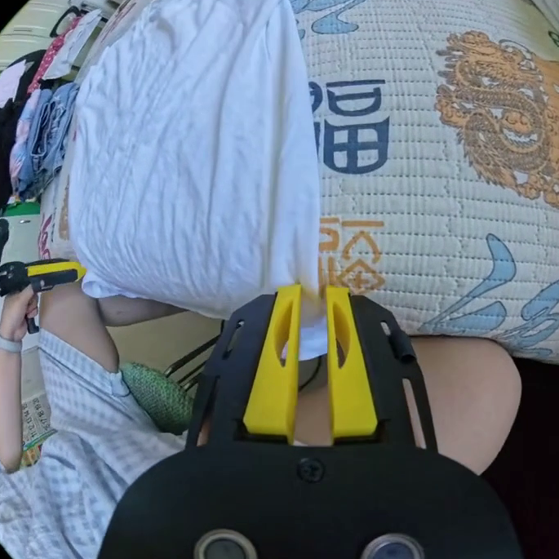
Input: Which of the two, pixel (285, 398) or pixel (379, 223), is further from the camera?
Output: pixel (379, 223)
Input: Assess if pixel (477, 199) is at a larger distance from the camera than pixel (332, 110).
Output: nope
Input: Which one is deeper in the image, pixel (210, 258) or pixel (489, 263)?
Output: pixel (210, 258)
